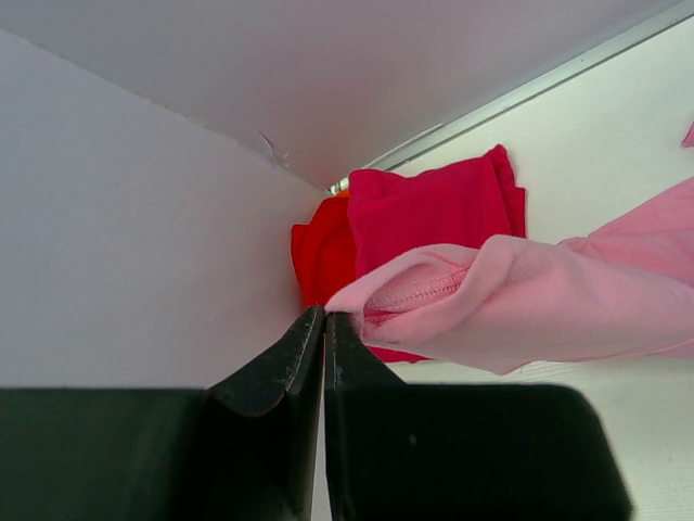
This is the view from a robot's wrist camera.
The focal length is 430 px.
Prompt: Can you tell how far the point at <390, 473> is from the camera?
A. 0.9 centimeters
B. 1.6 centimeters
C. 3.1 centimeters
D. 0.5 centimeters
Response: C. 3.1 centimeters

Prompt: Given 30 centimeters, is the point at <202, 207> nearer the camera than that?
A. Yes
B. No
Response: B. No

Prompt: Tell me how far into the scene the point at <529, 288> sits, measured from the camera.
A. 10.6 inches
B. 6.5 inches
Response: B. 6.5 inches

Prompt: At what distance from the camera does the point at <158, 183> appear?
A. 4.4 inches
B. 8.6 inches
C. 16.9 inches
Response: C. 16.9 inches

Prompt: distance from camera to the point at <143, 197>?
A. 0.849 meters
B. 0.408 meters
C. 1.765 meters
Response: B. 0.408 meters

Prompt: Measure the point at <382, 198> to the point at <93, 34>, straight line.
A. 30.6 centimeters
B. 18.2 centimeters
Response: A. 30.6 centimeters

